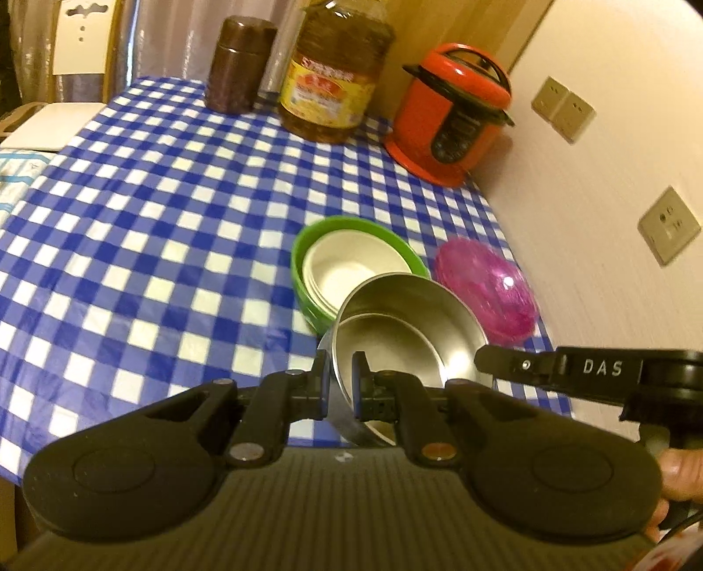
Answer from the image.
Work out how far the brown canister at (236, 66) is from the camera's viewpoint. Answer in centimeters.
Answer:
50.0
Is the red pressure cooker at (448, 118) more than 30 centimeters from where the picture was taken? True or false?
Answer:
true
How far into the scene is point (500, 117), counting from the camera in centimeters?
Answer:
53.3
